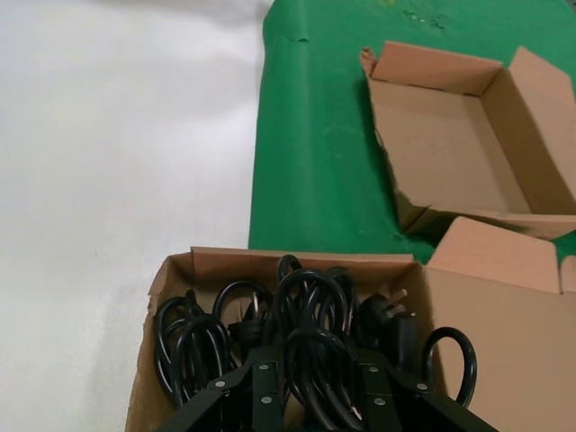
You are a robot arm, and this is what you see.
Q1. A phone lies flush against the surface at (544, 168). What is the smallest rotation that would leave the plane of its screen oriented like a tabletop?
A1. 88°

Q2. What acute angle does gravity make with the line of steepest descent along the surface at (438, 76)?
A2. 8°

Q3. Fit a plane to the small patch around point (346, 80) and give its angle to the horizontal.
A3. 1°

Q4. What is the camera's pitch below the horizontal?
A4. 58°

